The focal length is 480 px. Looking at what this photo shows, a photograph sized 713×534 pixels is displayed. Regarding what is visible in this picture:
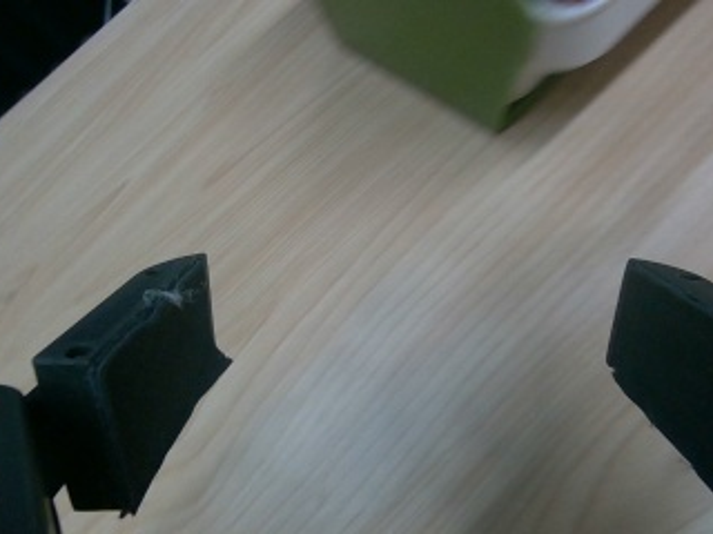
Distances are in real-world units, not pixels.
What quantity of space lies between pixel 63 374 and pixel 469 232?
0.144 m

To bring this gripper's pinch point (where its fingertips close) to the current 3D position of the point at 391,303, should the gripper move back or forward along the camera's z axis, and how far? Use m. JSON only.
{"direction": "forward", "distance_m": 0.067}

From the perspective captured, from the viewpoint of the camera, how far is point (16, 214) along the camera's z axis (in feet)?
1.047

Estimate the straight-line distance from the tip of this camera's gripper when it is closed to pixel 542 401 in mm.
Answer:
63

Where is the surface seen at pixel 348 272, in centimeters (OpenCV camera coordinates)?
(-0.3, 0.2, 19.4)

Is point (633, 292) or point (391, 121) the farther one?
point (391, 121)

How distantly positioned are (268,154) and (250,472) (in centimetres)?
15.0

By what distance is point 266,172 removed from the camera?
241mm

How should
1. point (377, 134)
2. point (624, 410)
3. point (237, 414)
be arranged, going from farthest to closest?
point (377, 134)
point (237, 414)
point (624, 410)

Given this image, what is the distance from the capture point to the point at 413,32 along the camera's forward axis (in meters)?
0.183

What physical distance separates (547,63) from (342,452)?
14.0 cm

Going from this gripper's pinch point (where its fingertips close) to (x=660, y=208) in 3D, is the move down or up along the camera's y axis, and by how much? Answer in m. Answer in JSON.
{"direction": "up", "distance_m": 0.026}

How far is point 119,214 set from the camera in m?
0.274

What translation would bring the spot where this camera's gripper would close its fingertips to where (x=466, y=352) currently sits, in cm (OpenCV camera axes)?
(2.4, 2.2, 4.8)

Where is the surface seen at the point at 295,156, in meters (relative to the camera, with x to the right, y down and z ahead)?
(-0.030, -0.054, 0.238)

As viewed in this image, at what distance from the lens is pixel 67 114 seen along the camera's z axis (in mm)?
353

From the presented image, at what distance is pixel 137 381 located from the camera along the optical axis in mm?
72

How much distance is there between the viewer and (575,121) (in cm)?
18.1

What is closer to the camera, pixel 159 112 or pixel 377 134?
pixel 377 134

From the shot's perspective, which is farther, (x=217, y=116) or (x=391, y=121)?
(x=217, y=116)

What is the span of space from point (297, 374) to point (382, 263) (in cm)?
5.4

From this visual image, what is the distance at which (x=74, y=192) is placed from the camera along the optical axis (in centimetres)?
30.2

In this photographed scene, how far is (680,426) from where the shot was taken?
0.077m

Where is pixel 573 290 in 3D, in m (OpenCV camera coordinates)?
(0.070, 0.008, 0.154)

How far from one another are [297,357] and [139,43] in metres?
0.300

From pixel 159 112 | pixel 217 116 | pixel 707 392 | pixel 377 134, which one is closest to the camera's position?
pixel 707 392

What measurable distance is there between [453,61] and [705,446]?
0.148m
